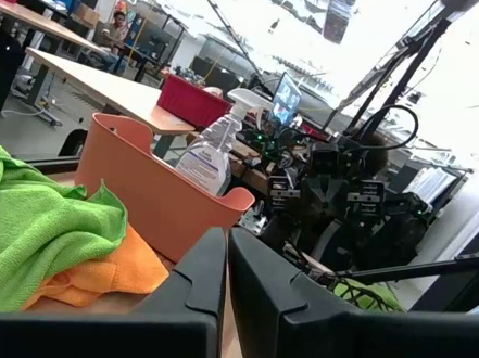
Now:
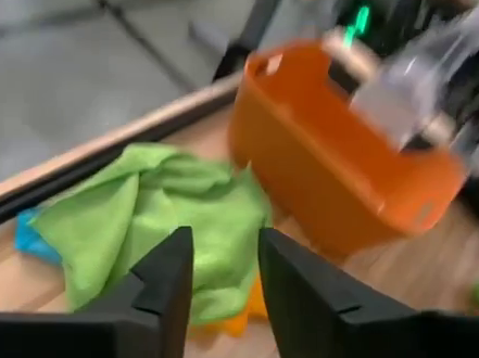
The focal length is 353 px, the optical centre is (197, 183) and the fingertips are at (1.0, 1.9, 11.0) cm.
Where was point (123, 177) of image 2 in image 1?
out of view
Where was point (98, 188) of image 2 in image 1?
out of view
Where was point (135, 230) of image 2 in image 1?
[1, 198]
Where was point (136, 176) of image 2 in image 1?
[1, 163]
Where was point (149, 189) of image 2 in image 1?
[9, 184]
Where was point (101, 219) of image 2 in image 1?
out of view
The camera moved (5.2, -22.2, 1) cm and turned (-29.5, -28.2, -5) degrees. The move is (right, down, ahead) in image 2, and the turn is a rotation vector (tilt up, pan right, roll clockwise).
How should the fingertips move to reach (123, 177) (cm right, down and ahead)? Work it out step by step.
In image 1: out of view, so can't triangulate
Depth ≈ 35.1 cm
Right of the camera = (x − centre x) × depth / focal length = (123 − 197) × 35.1 / 353 = -7.4 cm
Down from the camera = (y − centre y) × depth / focal length = (177 − 183) × 35.1 / 353 = -0.6 cm
From the fingertips = (right, down, depth) − fingertips = (-7.4, -0.6, 35.1) − (1.0, 1.9, 11.0) = (-8.4, -2.5, 24.1) cm
Between the fingers? no
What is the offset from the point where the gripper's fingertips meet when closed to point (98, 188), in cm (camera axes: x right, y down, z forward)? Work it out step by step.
In image 1: out of view, so can't triangulate
Depth ≈ 35.0 cm
Right of the camera = (x − centre x) × depth / focal length = (98 − 197) × 35.0 / 353 = -9.8 cm
Down from the camera = (y − centre y) × depth / focal length = (188 − 183) × 35.0 / 353 = 0.5 cm
From the fingertips = (right, down, depth) − fingertips = (-9.8, 0.5, 35.0) − (1.0, 1.9, 11.0) = (-10.8, -1.4, 24.0) cm
Between the fingers? no
